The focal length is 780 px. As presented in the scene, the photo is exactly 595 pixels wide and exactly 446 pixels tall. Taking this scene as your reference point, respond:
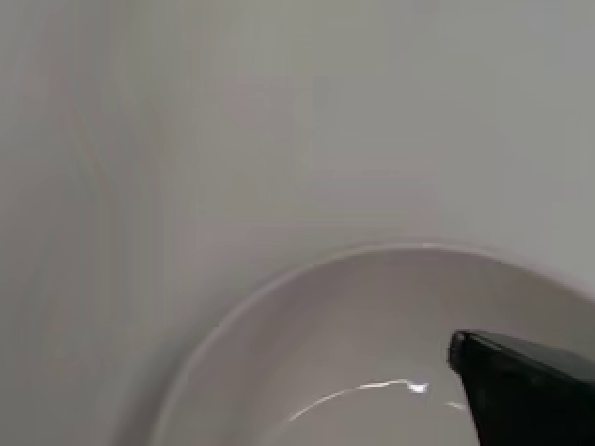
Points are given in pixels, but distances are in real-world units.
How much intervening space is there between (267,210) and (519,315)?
8.5 cm

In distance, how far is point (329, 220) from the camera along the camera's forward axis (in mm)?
247

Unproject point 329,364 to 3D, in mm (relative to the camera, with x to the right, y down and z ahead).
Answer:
(9, 40, 216)

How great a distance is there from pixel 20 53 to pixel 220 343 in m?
0.14

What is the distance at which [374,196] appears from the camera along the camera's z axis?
0.25 meters

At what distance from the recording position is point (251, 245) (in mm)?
239

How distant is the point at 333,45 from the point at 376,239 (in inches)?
3.24

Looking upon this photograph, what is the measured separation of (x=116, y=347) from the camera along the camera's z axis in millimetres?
219

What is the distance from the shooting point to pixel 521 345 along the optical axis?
102 millimetres

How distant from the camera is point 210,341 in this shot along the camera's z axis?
0.20 m

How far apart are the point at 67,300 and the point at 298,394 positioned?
0.07m

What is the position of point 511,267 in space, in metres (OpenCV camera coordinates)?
(0.050, 0.011, 0.190)

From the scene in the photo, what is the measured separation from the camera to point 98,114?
26.0cm

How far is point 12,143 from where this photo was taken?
0.822 ft

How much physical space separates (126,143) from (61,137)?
0.072ft

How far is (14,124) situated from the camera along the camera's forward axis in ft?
0.84

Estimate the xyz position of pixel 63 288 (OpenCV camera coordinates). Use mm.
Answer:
(-71, 20, 227)
